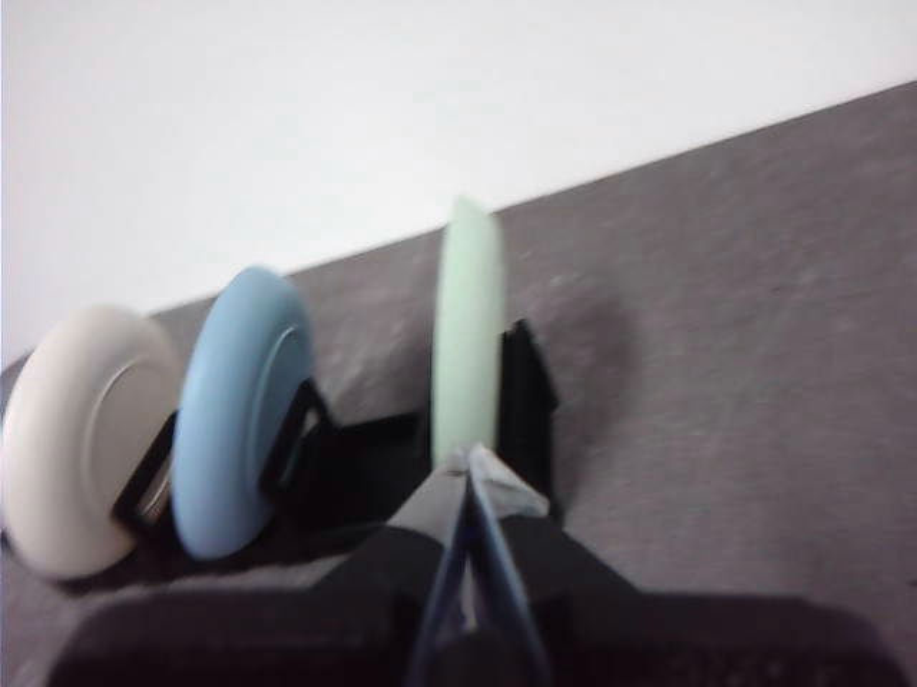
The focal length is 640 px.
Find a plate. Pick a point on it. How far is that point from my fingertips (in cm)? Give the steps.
Where the fingertips would meet: at (469, 466), depth ≈ 13.4 cm
Plate: at (252, 349), depth ≈ 37.4 cm
Forward = object depth - fingertip depth = 37.4 - 13.4 = 24.0 cm
Right of the fingertips ≈ -12.5 cm
Down from the fingertips ≈ -2.1 cm
Straight-line distance = √(forward² + right² + down²) = √(24.0² + (-12.5)² + (-2.1)²) = 27.1 cm
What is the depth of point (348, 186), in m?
0.781
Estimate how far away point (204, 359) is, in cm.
34.7
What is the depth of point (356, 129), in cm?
73.6
